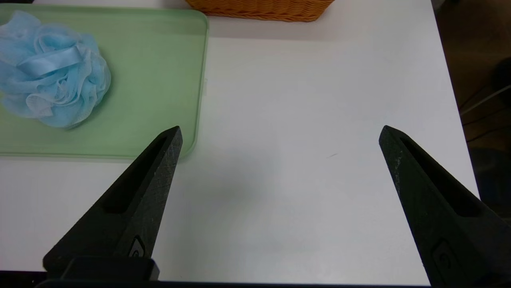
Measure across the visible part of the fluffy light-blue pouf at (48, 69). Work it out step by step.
Physical span ≈ 12.4 cm
Opposite edges: (28, 118), (67, 26)
Span in pixels = √((67 − 28)² + (118 − 26)²) = 100 px
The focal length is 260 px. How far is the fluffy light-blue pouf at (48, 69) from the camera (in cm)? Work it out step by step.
Depth = focal length × physical span / span in pixels = 260 × 12.4 / 100 = 32.2 cm
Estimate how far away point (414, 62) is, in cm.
43.0
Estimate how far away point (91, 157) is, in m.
0.365
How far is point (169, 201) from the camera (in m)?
0.349
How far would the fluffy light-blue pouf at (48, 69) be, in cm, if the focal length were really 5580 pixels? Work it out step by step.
Depth = focal length × physical span / span in pixels = 5580 × 12.4 / 100 = 691.9 cm
